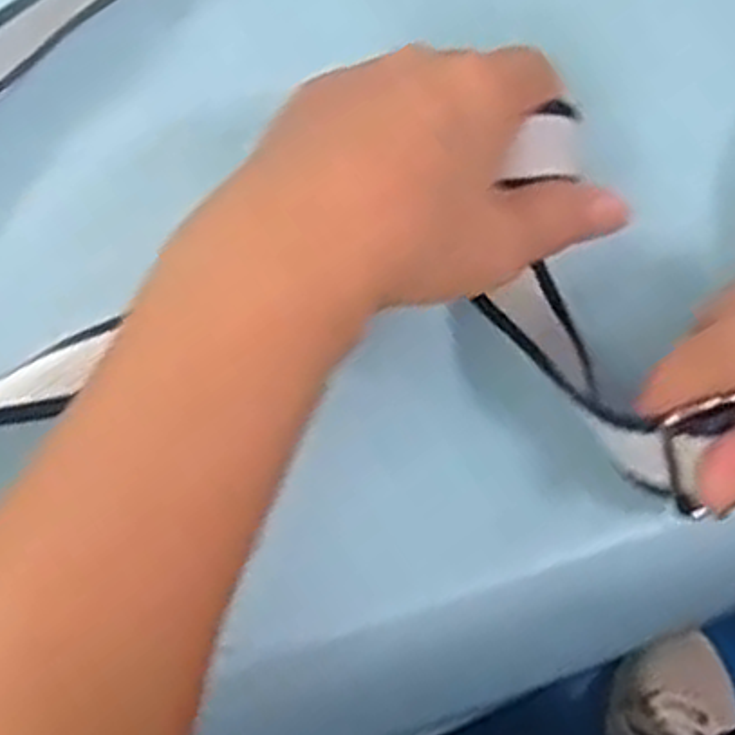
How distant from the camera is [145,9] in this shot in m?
0.46

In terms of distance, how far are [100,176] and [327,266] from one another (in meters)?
0.17

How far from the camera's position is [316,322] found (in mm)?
291

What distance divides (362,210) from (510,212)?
54 millimetres

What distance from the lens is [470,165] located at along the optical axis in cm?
32.6

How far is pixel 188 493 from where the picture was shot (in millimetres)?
264

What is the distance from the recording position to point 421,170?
0.31m

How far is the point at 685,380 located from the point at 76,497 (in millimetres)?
165

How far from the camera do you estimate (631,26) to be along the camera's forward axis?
46.3 cm

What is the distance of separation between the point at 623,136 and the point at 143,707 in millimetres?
279

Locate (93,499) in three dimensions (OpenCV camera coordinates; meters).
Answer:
(-0.056, 0.026, 0.260)

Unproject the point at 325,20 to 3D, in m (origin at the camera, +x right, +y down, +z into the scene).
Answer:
(-0.015, -0.130, 0.459)

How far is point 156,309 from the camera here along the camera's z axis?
0.28 meters

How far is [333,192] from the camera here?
11.83 inches

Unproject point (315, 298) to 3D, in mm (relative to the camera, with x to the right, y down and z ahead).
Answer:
(-12, -16, 292)

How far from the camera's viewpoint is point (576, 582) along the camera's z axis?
20.69 inches
